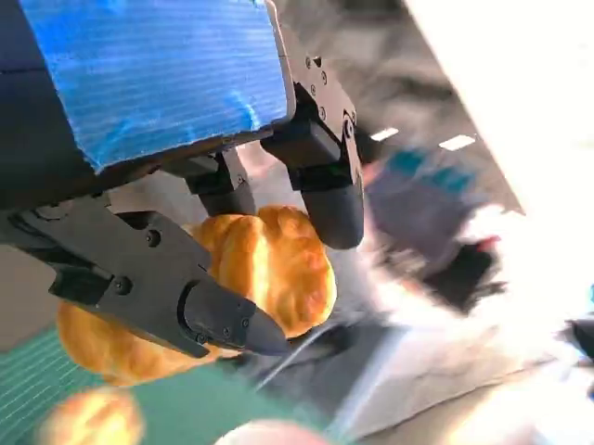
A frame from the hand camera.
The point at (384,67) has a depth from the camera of 184.5 centimeters.
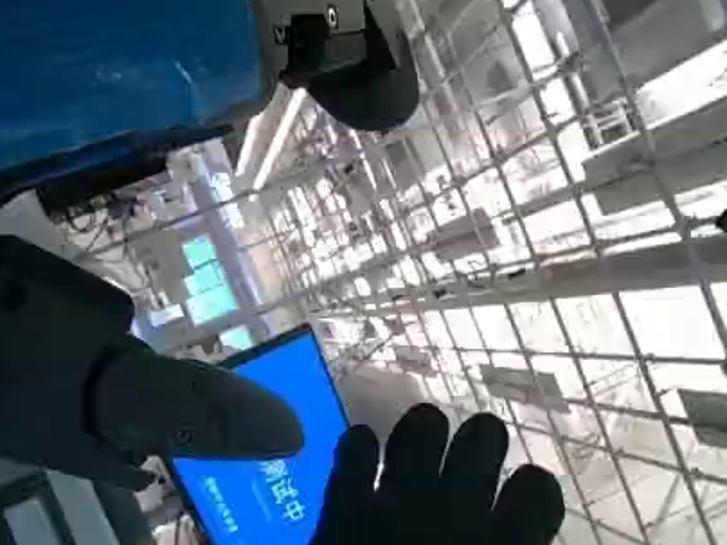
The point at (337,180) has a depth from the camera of 550.7 centimeters.
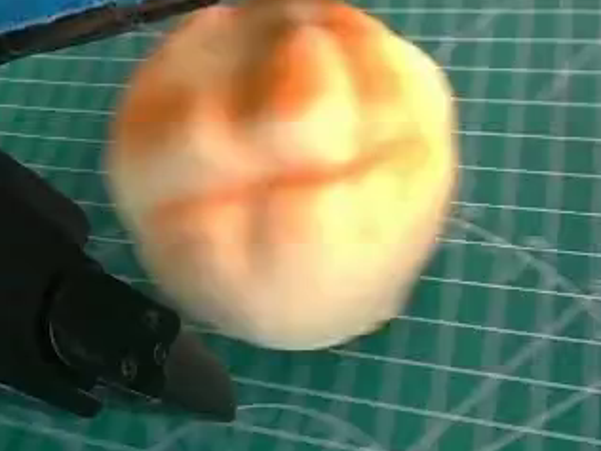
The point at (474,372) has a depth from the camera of 14.5 centimeters.
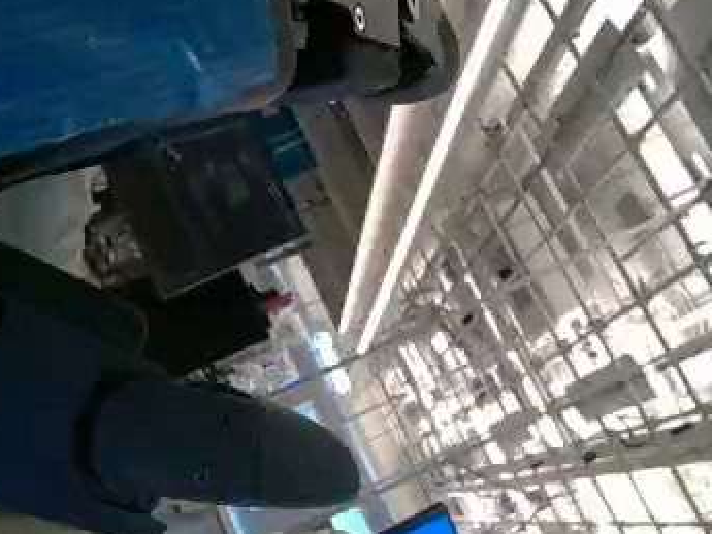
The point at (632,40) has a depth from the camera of 354.3 centimeters.
